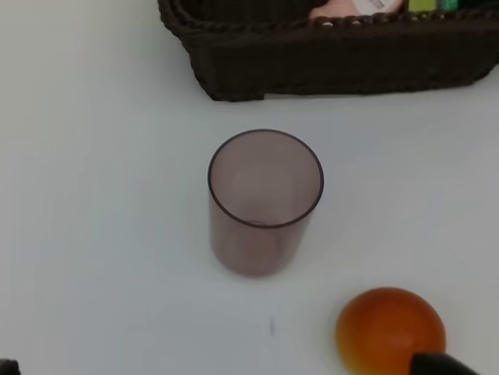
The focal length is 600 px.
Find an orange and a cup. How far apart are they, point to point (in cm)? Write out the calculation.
Orange: pixel (386, 325), depth ≈ 37.8 cm
Cup: pixel (266, 178), depth ≈ 40.8 cm
Gap across the image ≈ 11.8 cm
Depth gap = 40.8 - 37.8 = 3.0 cm
Distance = sqrt(gap across the image^2 + depth gap^2) = sqrt(11.8^2 + 3.0^2) = 12.2 cm
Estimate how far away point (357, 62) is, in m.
0.460
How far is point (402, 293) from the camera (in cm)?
39.1
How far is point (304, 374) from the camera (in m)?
0.410
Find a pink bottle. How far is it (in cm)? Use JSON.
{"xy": [350, 2], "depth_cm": 49.4}
